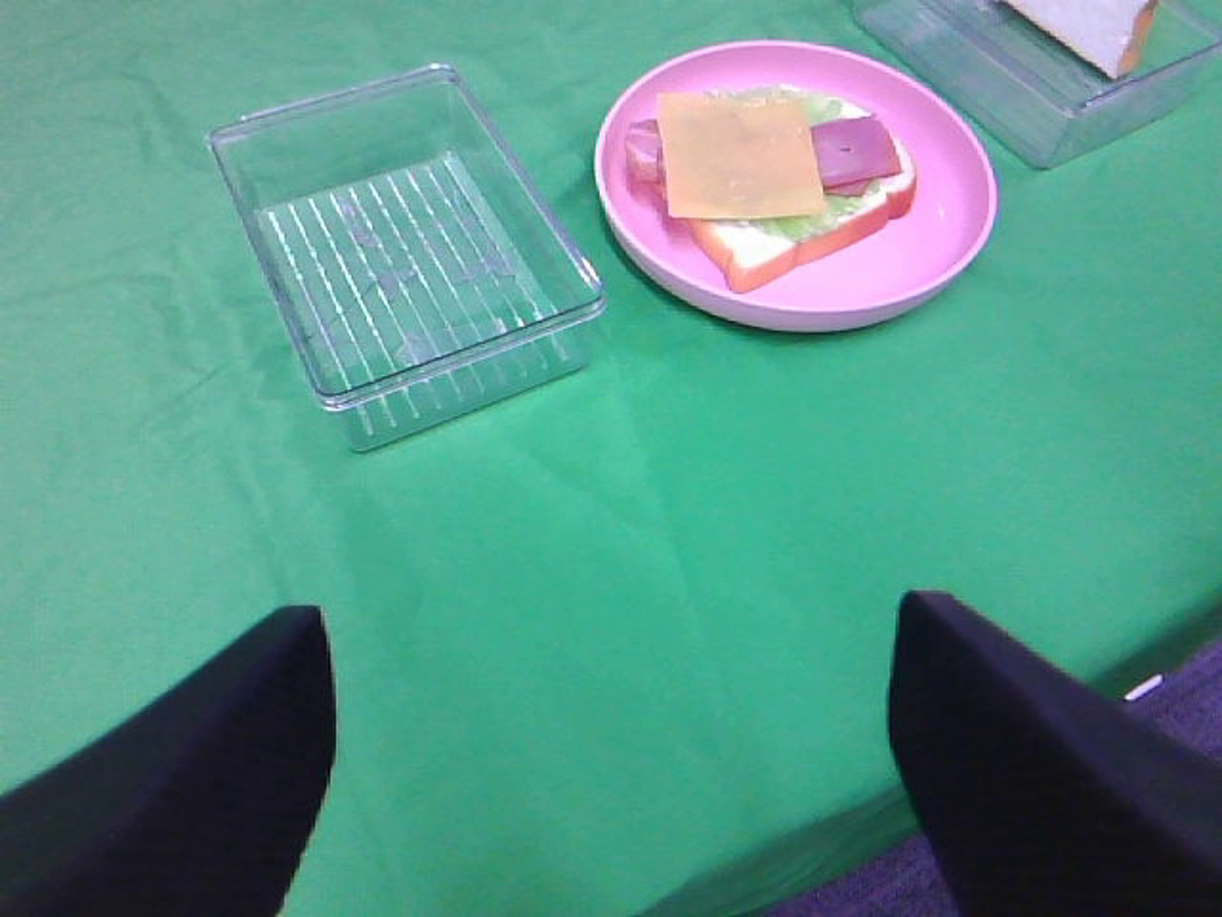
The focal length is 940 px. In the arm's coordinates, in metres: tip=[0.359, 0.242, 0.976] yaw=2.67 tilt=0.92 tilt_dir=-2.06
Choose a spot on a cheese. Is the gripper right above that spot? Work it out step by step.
Cheese: pixel (739, 153)
Going straight down, the gripper lands at: (570, 886)
Error right in the image ≈ 0.080 m
Error up in the image ≈ 0.345 m
Image right, in the arm's axes = (cos(yaw), sin(yaw)) = (cos(2.67), sin(2.67)) = (-0.891, 0.454)
Image up, in the arm's axes = (-sin(yaw), cos(yaw)) = (-0.454, -0.891)
Move = error right · image right + error up · image up = 0.080 · (-0.891, 0.454) + 0.345 · (-0.454, -0.891) = (-0.228, -0.271) m
New position = tip + move = (0.359, 0.242) + (-0.228, -0.271) = (0.131, -0.029) m
Length of the move = √((-0.228)² + (-0.271)²) = 0.354 m
Lined up (within 0.02 m)? 0.354 ≥ 0.02, so no
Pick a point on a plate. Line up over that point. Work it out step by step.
Plate: pixel (884, 276)
Going straight down, the gripper lands at: (570, 886)
Error right in the image ≈ 0.156 m
Error up in the image ≈ 0.288 m
Image right, in the arm's axes = (cos(yaw), sin(yaw)) = (cos(2.67), sin(2.67)) = (-0.891, 0.454)
Image up, in the arm's axes = (-sin(yaw), cos(yaw)) = (-0.454, -0.891)
Move = error right · image right + error up · image up = 0.156 · (-0.891, 0.454) + 0.288 · (-0.454, -0.891) = (-0.270, -0.186) m
New position = tip + move = (0.359, 0.242) + (-0.270, -0.186) = (0.089, 0.056) m
Length of the move = √((-0.270)² + (-0.186)²) = 0.328 m
Lined up to begin with (within 0.02 m)? 0.328 ≥ 0.02, so no
